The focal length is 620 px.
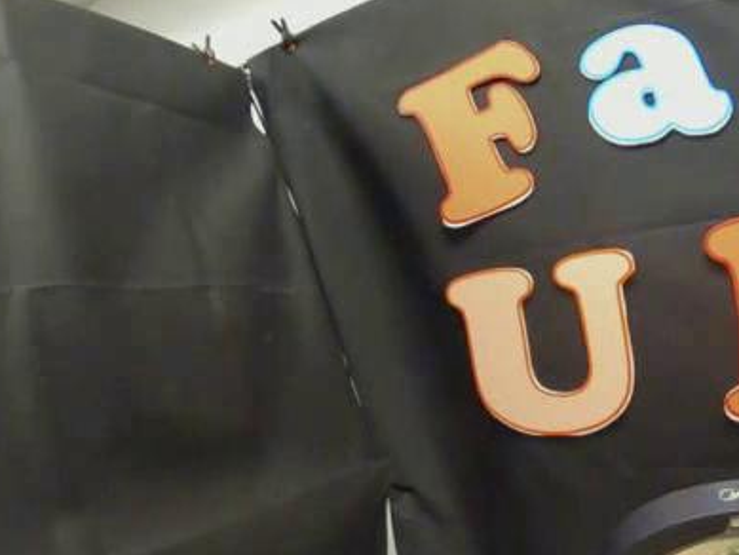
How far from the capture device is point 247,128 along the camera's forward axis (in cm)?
129.7

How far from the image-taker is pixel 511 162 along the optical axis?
104.9cm

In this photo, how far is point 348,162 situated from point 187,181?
37.9cm

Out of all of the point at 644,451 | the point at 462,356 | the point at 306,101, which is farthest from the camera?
the point at 306,101

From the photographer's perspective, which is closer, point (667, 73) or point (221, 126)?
point (667, 73)

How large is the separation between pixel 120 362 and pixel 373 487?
611 millimetres

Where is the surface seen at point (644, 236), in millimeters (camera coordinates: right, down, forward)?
(440, -86, 896)

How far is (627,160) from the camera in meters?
0.926

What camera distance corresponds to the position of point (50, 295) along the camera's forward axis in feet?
2.144

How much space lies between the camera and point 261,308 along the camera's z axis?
1.040 m

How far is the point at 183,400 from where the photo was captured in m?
0.793

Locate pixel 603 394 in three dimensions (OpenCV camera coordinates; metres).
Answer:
(0.387, 0.196, 0.924)

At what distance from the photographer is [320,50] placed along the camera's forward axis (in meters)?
1.309

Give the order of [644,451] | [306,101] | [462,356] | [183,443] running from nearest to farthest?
[183,443]
[644,451]
[462,356]
[306,101]

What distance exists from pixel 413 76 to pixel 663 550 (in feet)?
3.444

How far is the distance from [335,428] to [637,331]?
0.578 meters

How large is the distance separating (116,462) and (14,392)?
16.8 centimetres

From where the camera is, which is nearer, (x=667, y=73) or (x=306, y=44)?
(x=667, y=73)

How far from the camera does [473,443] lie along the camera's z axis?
3.589 feet

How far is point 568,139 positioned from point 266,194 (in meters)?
0.604

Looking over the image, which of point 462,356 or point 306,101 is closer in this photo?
point 462,356

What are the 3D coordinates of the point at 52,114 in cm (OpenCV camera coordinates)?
(-43.6, -28.4, 76.5)

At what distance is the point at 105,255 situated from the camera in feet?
2.503
